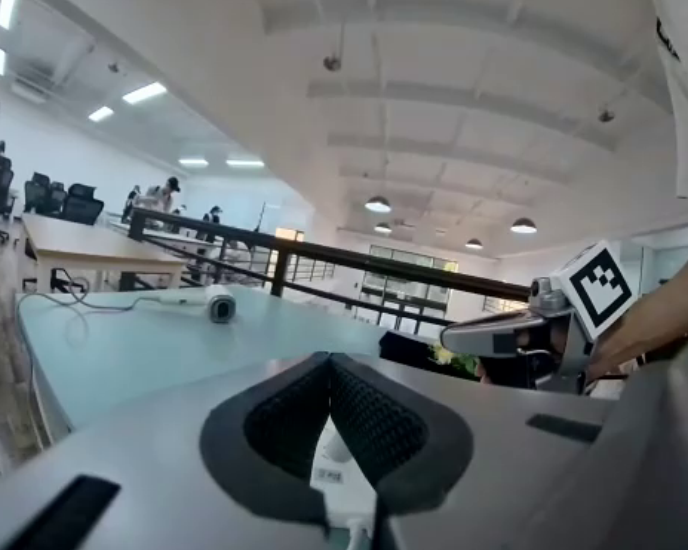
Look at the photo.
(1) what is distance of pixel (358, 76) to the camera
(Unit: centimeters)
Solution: ~270.7 centimeters.
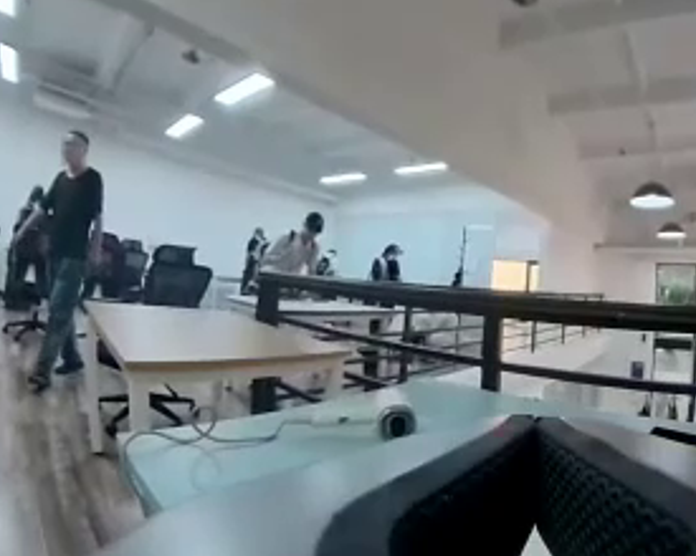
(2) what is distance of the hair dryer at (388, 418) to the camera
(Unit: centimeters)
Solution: ~66.2 centimeters.
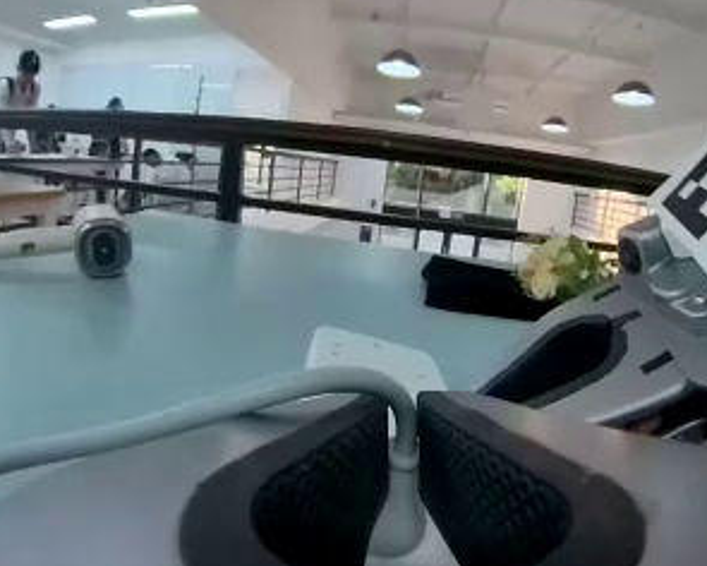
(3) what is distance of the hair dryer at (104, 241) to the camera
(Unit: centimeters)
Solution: ~38.1 centimeters.
